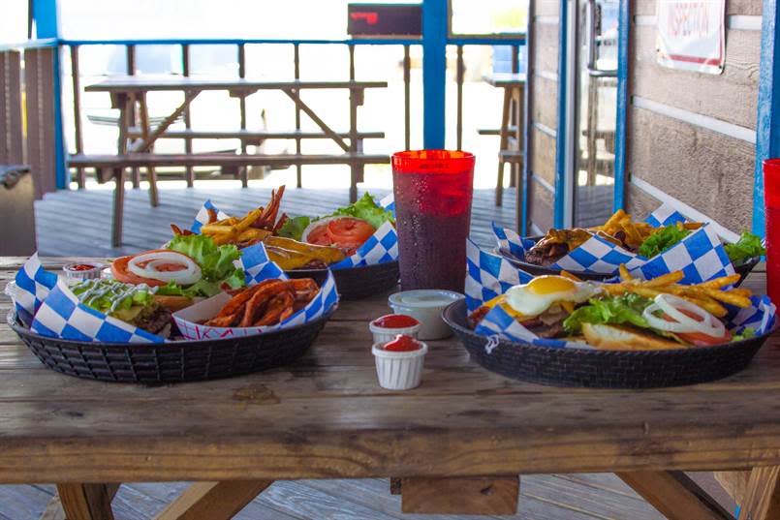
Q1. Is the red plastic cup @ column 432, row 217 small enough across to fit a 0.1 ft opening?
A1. No.

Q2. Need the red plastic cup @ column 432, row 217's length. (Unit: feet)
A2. Roughly 0.5 ft.

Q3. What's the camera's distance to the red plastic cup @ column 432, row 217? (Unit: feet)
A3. Roughly 5.3 ft.

